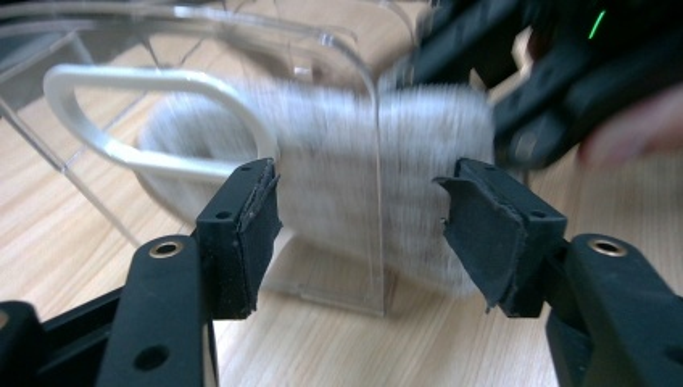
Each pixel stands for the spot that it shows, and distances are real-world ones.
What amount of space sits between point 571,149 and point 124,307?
5.04 inches

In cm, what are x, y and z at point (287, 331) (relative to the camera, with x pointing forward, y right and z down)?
(17.9, -2.8, 7.1)

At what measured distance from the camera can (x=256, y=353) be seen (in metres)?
0.173

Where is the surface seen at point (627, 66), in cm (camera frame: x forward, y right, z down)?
(10.2, 8.4, -3.7)

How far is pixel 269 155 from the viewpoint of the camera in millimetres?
125

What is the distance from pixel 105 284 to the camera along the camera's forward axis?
8.28 inches

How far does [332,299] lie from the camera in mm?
189

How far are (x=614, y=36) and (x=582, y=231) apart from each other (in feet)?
0.432

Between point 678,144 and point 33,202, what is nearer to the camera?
point 678,144

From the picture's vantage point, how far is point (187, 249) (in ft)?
0.225

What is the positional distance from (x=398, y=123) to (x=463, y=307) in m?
0.113

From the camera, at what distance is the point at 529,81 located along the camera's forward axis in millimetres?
111

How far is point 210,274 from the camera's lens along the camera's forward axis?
7.3 centimetres

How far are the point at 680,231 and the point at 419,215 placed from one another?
17.4 cm

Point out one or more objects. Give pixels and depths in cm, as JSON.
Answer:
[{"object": "towel", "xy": [355, 184], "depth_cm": 12.9}]

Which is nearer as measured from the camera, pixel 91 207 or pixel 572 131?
pixel 572 131

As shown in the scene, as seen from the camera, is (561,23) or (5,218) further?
(5,218)

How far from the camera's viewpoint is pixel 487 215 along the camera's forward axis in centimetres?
8.6
